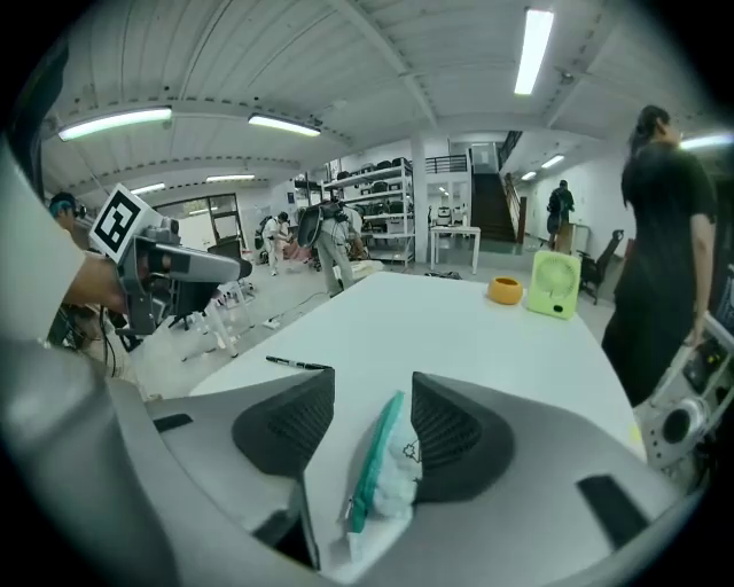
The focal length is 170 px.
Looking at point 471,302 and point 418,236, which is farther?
point 418,236

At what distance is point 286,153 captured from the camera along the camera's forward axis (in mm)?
3225

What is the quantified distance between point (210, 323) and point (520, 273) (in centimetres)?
491.1

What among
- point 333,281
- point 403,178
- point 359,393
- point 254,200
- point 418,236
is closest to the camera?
point 359,393

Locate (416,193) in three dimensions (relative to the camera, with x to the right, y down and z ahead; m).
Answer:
(0.917, -1.876, 3.030)

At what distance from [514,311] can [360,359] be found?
40.6 centimetres

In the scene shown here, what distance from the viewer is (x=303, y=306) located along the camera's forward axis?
2133 millimetres

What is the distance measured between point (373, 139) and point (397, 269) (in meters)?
2.86

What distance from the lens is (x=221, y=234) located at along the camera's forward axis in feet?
13.89

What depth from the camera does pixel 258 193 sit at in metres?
4.65

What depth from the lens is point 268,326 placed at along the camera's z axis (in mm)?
1750

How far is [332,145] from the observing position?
126.20 inches

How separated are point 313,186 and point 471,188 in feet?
16.43

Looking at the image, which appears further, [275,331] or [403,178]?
[403,178]

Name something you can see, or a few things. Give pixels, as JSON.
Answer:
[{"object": "pouch", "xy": [385, 476]}]

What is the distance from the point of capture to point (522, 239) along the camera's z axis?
3595 mm

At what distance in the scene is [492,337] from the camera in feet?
1.00

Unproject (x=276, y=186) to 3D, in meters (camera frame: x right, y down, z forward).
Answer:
(-3.035, -3.437, 4.827)
